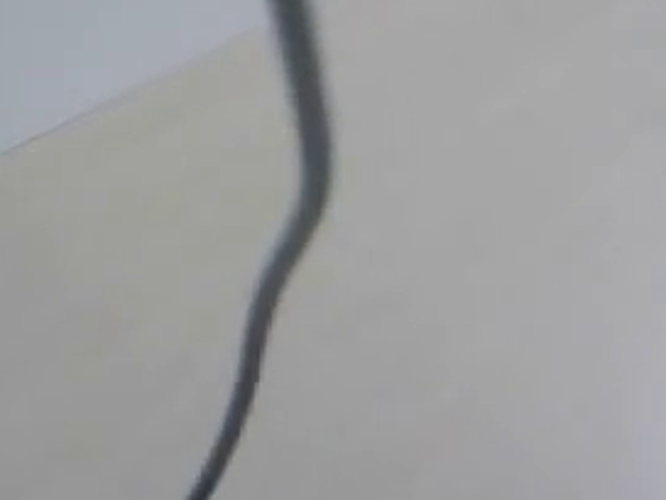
farther from camera (the point at column 559, row 256 vs the point at column 383, row 393):
point at column 559, row 256
the point at column 368, row 332 to the point at column 67, row 45 dist (centimetres):
25
the point at column 67, row 45 observed depth (centimetres):
69
measured distance the point at column 383, row 393 to the point at column 106, row 261 (centimetres):
17
depth of the point at column 106, row 261 (centimetres):
63
est. distance the point at column 559, row 256 to the point at column 417, row 180 (centimetres):
9
